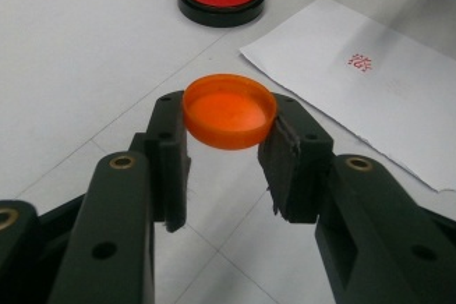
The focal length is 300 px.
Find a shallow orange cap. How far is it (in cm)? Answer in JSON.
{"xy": [229, 103], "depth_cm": 8.4}
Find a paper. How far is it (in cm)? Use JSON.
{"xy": [412, 101], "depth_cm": 18.6}
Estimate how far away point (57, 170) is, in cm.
15.8
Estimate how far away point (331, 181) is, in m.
0.066
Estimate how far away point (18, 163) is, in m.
0.160
